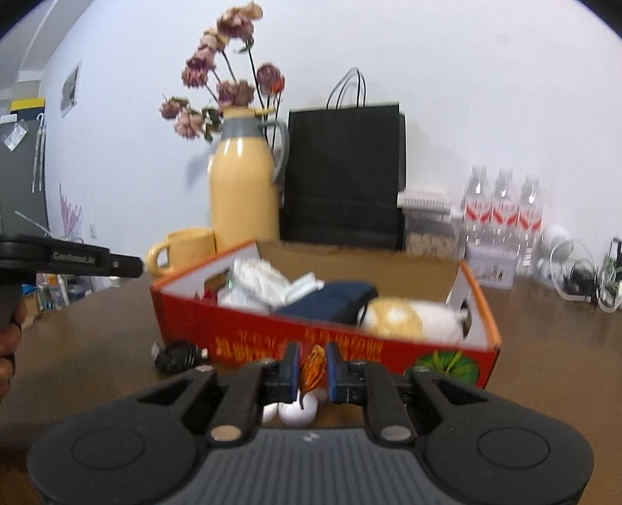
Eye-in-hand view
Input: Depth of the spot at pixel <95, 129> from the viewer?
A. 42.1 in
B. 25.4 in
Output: A
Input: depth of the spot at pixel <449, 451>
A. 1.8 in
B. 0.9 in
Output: A
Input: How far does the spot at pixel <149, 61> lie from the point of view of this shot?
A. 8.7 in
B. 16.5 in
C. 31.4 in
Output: C
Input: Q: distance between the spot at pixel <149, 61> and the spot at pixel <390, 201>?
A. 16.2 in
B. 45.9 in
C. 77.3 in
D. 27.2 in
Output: B
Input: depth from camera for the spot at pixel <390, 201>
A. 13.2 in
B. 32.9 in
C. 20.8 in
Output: C
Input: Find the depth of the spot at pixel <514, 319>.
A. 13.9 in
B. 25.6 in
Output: A
